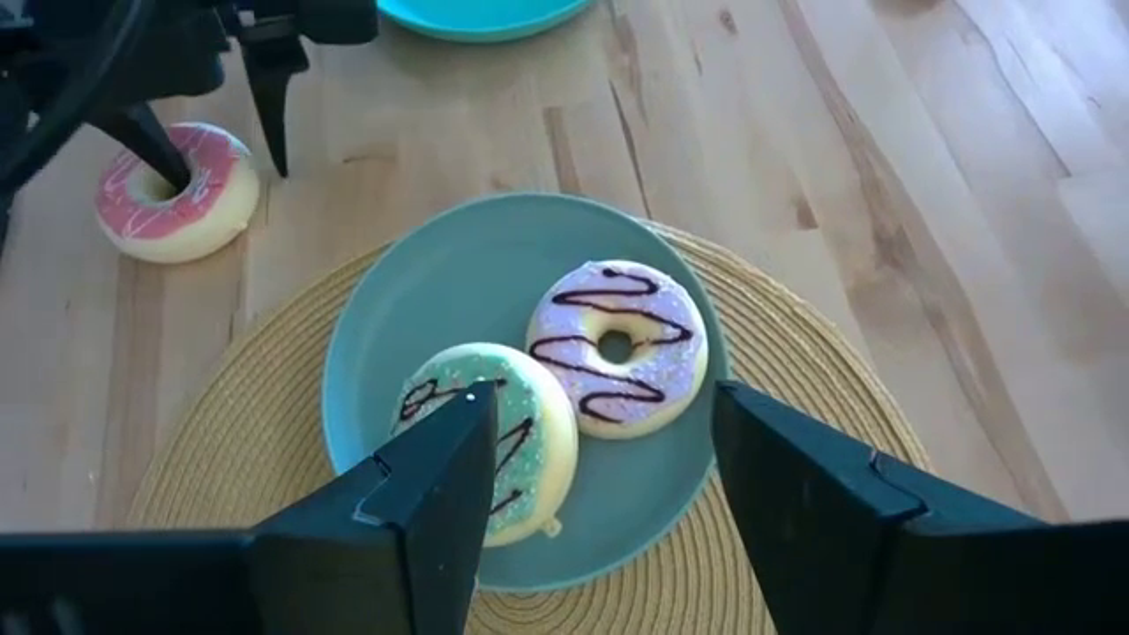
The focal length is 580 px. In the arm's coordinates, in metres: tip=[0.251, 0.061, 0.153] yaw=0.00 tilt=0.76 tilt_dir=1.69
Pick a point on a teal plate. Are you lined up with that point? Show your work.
Teal plate: pixel (448, 291)
Where the gripper would land if lowered vertically: (622, 493)
Error right in the picture ≈ -0.085 m
Error up in the picture ≈ 0.098 m
Picture right, in the arm's axes = (cos(yaw), sin(yaw)) = (cos(0.00), sin(0.00)) = (1.000, 0.000)
Picture up, in the arm's axes = (-sin(yaw), cos(yaw)) = (0.000, 1.000)
Move = error right × picture right + error up × picture up = -0.085 × (1.000, 0.000) + 0.098 × (0.000, 1.000) = (-0.085, 0.098) m
New position = tip + move = (0.251, 0.061) + (-0.085, 0.098) = (0.166, 0.159) m
Distance to move = √((-0.085)² + 0.098²) = 0.130 m
Lined up (within 0.02 m)? 0.130 ≥ 0.02, so no
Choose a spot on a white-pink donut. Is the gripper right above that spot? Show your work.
White-pink donut: pixel (166, 226)
Where the gripper would land if lowered vertically: (622, 493)
Error right in the picture ≈ -0.228 m
Error up in the picture ≈ 0.127 m
Picture right, in the arm's axes = (cos(yaw), sin(yaw)) = (cos(0.00), sin(0.00)) = (1.000, 0.000)
Picture up, in the arm's axes = (-sin(yaw), cos(yaw)) = (0.000, 1.000)
Move = error right × picture right + error up × picture up = -0.228 × (1.000, 0.000) + 0.127 × (0.000, 1.000) = (-0.228, 0.127) m
New position = tip + move = (0.251, 0.061) + (-0.228, 0.127) = (0.023, 0.188) m
Distance to move = √((-0.228)² + 0.127²) = 0.261 m
Lined up (within 0.02 m)? 0.261 ≥ 0.02, so no
